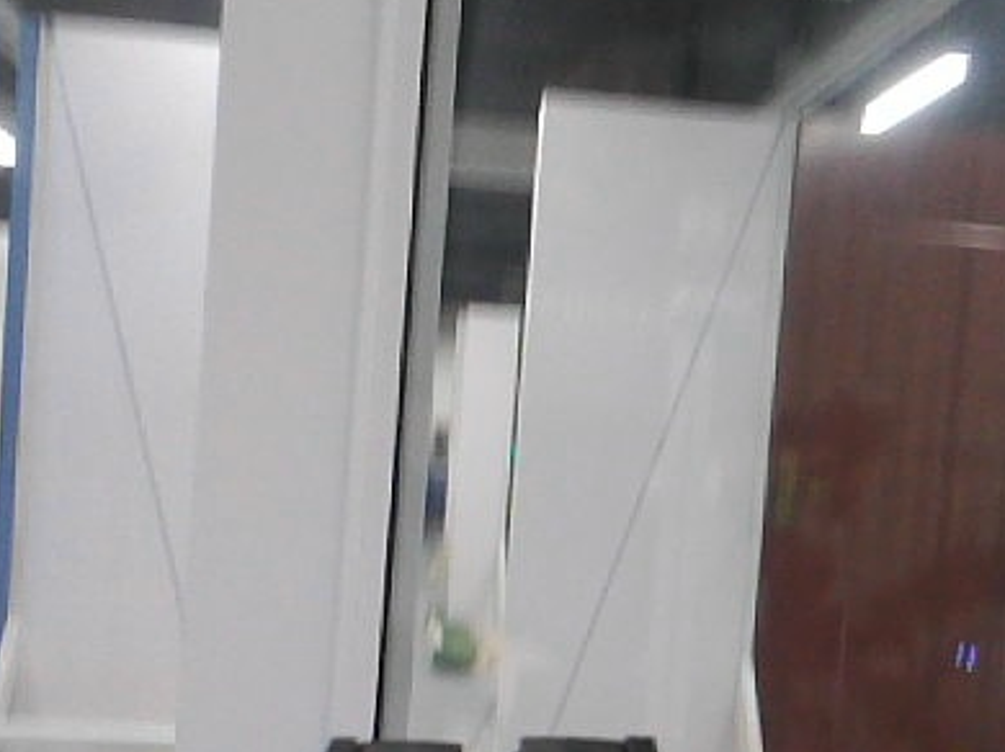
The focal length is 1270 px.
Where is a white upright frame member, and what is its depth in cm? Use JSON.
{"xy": [295, 405], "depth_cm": 43.7}
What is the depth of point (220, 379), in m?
0.436
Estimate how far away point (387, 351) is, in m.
0.437
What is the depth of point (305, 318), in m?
0.437
